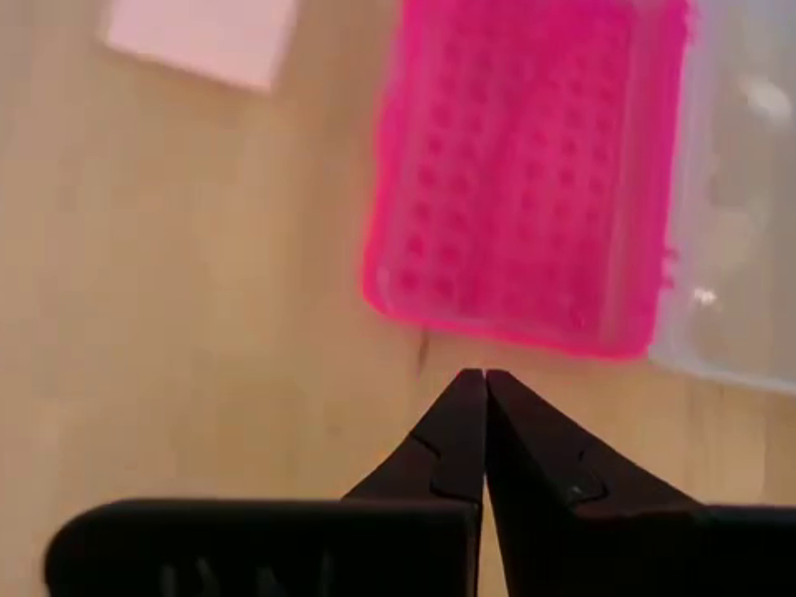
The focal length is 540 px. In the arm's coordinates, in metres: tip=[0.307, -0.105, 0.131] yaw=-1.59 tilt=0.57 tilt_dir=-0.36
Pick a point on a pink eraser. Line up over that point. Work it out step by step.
Pink eraser: at (218, 38)
Going straight down, the gripper lands at: (393, 402)
Error right in the image ≈ -0.085 m
Error up in the image ≈ 0.164 m
Image right, in the arm's axes = (cos(yaw), sin(yaw)) = (cos(-1.59), sin(-1.59)) = (-0.019, -1.000)
Image up, in the arm's axes = (-sin(yaw), cos(yaw)) = (1.000, -0.019)
Move = error right * image right + error up * image up = -0.085 * (-0.019, -1.000) + 0.164 * (1.000, -0.019) = (0.166, 0.082) m
Target = tip + move = (0.307, -0.105) + (0.166, 0.082) = (0.473, -0.023) m
Length of the move = sqrt(0.166^2 + 0.082^2) = 0.185 m
Already lined up (within 0.02 m)? 0.185 >= 0.02, so no
